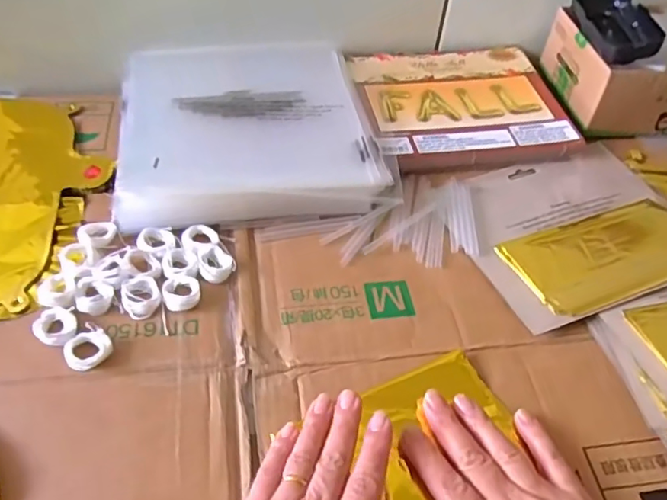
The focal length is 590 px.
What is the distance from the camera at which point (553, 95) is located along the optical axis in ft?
1.943

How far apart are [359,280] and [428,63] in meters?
0.295

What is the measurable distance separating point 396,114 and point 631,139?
0.230 metres

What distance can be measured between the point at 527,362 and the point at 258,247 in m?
0.216

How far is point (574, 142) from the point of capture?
0.544 m

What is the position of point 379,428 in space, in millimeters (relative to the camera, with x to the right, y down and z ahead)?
(27, 106, 346)

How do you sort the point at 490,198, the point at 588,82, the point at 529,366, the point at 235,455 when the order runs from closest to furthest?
the point at 235,455 → the point at 529,366 → the point at 490,198 → the point at 588,82

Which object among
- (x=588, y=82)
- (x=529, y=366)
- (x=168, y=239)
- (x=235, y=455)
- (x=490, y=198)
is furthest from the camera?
(x=588, y=82)

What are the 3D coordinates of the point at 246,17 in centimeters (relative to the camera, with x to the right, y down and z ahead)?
(-11.2, -29.9, 75.3)

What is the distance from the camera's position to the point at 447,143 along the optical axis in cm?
53.6

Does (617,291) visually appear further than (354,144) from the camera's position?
No

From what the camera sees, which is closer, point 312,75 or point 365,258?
point 365,258

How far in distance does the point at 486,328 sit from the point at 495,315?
13 mm

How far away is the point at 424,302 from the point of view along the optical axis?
0.438 meters

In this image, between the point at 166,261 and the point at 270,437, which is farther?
the point at 166,261

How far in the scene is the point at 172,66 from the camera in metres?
0.585

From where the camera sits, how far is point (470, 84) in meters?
0.600

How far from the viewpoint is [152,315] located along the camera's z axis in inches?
16.41

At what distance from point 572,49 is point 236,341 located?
1.421 feet

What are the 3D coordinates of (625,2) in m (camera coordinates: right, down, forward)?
(0.283, -0.240, 0.582)

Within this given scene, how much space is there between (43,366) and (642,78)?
0.540 m

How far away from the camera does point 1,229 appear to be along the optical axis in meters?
0.456

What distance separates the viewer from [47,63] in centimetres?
61.4
